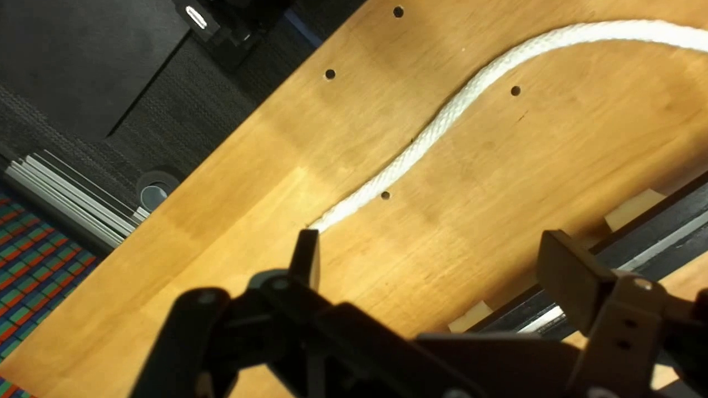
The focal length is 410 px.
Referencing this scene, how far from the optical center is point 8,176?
3.730ft

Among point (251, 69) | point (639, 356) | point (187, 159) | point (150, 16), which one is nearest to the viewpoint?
point (639, 356)

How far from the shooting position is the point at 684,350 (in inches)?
4.43

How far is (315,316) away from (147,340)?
494 mm

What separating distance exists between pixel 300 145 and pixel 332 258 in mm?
131

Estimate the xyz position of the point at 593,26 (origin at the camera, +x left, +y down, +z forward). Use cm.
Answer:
(-20.8, -15.0, 35.5)

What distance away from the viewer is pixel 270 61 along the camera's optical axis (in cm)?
111.2

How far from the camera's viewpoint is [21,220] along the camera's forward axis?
105.5 cm

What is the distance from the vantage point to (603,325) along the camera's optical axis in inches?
3.55

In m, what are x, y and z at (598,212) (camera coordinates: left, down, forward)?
(-0.259, 0.015, 0.432)

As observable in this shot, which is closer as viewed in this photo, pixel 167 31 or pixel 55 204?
pixel 167 31

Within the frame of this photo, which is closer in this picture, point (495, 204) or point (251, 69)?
point (495, 204)

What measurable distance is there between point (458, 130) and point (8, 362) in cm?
61.0

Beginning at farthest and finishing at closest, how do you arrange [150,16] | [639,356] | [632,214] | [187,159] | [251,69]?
1. [187,159]
2. [251,69]
3. [632,214]
4. [150,16]
5. [639,356]

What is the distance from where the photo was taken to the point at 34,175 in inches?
45.66

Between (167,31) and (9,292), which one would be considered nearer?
(167,31)

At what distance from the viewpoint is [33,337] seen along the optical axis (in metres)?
0.497

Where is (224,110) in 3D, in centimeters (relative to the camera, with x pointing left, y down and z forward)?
(36.5, -25.0, 115.8)

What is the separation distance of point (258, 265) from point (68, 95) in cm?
24.9

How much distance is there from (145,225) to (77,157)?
977 mm

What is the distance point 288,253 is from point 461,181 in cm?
20.1

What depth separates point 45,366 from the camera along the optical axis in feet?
1.685

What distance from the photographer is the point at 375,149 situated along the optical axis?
40.6cm
